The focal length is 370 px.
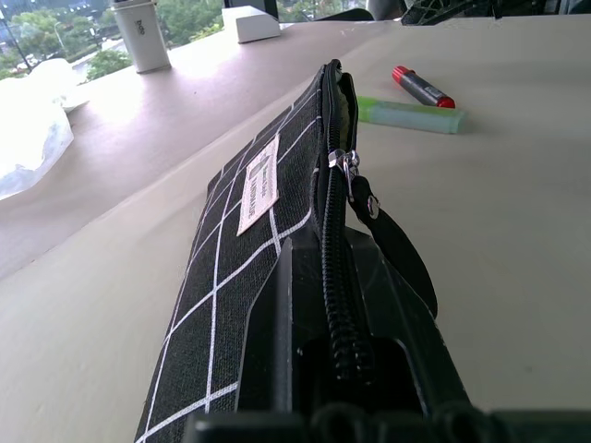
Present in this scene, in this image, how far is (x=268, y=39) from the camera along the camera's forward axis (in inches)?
25.57

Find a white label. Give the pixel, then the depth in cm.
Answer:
(259, 180), 16.0 cm

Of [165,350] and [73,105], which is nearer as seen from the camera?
[165,350]

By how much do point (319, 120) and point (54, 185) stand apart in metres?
0.26

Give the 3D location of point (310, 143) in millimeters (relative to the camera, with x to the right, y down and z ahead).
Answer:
(6, -29, 135)

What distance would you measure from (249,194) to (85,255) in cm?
12.4

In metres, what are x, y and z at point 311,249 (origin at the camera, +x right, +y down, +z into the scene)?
(0.003, 0.006, 0.078)

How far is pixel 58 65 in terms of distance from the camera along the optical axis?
0.45 m

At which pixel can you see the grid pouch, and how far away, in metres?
[231, 304], 0.122 metres

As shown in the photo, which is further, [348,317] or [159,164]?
[159,164]

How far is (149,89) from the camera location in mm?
491

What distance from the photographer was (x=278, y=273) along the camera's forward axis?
0.07 meters

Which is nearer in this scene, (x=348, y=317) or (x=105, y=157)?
(x=348, y=317)

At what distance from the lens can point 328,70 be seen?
0.16m

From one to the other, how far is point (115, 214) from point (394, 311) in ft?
0.77

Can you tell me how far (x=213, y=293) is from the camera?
0.13m

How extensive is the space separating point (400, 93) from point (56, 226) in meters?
0.32

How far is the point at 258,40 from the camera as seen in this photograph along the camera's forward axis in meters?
0.65

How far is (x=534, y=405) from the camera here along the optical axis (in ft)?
0.41
